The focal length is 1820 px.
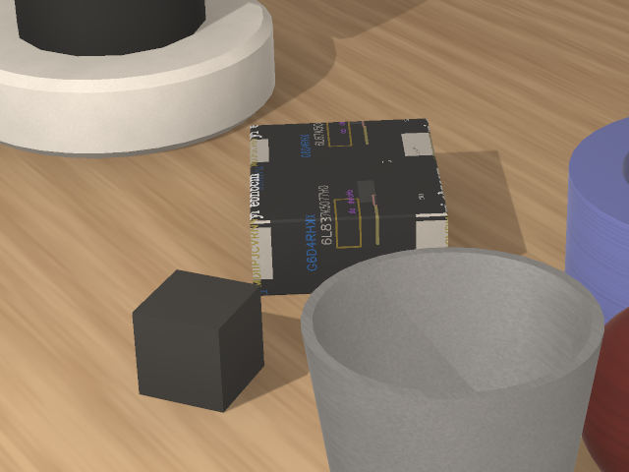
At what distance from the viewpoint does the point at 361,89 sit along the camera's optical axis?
31.93 inches

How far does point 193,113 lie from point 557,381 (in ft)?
1.130

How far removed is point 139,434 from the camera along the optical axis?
0.571m

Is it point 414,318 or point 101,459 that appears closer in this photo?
point 414,318

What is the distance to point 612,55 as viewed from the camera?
2.749 ft

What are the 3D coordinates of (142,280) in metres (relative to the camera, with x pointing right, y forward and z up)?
(-0.062, 0.660, -0.016)

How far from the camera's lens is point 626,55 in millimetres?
838

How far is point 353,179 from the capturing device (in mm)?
660

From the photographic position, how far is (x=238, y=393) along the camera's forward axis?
588 mm

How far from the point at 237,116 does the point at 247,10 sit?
0.060 m

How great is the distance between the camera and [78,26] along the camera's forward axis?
2.481 feet

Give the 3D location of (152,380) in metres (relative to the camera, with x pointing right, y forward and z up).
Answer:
(-0.052, 0.586, -0.046)

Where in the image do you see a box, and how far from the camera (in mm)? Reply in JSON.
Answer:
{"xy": [339, 198], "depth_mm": 647}

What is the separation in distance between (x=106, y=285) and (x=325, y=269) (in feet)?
0.264

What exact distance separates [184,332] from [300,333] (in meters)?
0.062

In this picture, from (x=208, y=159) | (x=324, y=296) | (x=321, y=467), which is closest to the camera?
(x=324, y=296)

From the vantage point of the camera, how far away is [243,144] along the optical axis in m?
0.763

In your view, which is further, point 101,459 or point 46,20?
point 46,20
